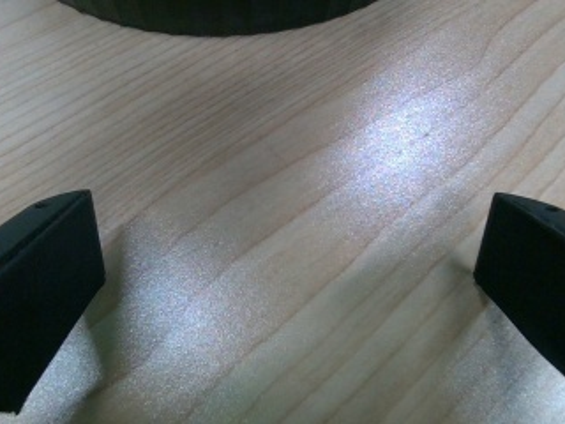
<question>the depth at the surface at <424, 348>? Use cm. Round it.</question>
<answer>About 9 centimeters</answer>
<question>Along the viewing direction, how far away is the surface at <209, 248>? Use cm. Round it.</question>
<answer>About 10 centimeters</answer>
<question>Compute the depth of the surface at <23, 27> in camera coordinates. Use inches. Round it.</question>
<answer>About 5 inches</answer>
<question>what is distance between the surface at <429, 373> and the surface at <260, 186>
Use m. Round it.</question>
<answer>About 0.06 meters</answer>
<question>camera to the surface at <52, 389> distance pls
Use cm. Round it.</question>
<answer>About 8 centimeters</answer>
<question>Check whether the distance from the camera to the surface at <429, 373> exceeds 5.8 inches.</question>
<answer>No</answer>
